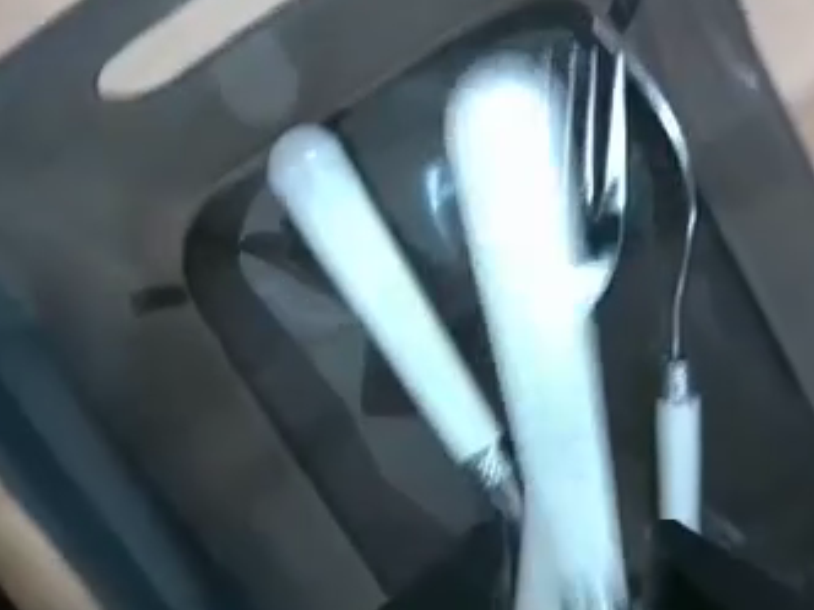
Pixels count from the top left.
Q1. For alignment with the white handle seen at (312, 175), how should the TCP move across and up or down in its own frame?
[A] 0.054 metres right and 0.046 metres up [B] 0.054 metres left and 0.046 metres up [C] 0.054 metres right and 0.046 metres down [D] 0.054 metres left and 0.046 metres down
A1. B

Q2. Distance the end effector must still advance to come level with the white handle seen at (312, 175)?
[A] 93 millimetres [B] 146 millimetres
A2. A

